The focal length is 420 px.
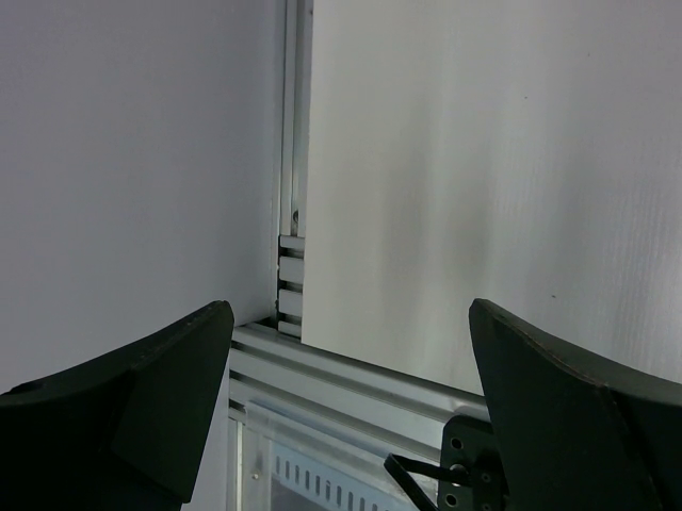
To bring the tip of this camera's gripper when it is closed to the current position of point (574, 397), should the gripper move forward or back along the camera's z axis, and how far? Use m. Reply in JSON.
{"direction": "back", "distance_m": 0.071}

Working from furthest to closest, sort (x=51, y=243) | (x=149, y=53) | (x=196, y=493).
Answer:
1. (x=196, y=493)
2. (x=149, y=53)
3. (x=51, y=243)

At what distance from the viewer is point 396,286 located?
290mm

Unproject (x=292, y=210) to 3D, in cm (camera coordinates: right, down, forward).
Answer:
(-4.7, -4.0, 36.4)

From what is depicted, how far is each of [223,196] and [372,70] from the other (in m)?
0.165

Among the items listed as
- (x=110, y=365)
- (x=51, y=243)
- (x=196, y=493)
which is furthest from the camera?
(x=196, y=493)

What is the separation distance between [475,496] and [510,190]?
19.6cm

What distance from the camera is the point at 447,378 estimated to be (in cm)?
27.6

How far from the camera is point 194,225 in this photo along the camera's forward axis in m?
0.342

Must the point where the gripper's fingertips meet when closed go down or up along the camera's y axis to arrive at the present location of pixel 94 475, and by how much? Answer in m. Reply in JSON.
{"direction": "down", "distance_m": 0.019}

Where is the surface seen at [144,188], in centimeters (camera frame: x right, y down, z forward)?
(-14.7, -4.9, 30.2)

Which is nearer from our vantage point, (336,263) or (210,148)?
(336,263)

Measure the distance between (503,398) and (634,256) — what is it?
0.485 feet

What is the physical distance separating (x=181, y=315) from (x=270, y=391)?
0.102 m

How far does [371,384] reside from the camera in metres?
0.310

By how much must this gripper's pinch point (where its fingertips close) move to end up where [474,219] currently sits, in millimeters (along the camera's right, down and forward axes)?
(78, -41, 107)

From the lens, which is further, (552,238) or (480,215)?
(480,215)

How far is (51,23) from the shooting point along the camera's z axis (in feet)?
0.789

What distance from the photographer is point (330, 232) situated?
0.317m

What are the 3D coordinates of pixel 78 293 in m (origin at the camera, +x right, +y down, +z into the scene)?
(-0.178, 0.025, 0.273)

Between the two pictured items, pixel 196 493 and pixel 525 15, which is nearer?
pixel 525 15

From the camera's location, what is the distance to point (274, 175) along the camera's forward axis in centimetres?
38.2

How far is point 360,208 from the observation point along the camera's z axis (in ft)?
0.984

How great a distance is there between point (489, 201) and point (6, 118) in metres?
0.279

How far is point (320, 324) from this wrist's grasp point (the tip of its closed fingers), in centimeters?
18.6

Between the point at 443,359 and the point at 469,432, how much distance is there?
0.048 m

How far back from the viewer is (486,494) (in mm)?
262
